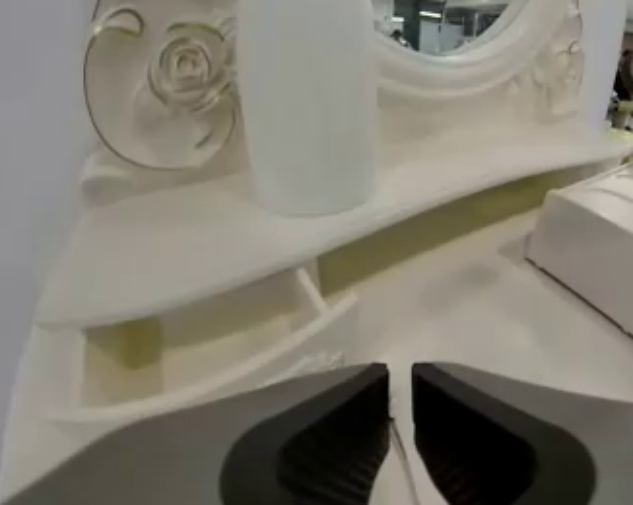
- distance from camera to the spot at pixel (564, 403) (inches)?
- About 2.3in.
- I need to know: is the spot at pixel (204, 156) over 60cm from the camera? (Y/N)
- N.
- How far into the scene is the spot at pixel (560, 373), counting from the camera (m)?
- About 0.160m.
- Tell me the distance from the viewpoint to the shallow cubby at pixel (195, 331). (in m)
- About 0.225m.
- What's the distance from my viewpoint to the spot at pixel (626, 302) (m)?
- About 0.156m.
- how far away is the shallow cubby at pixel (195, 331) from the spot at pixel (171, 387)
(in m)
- About 0.045m.
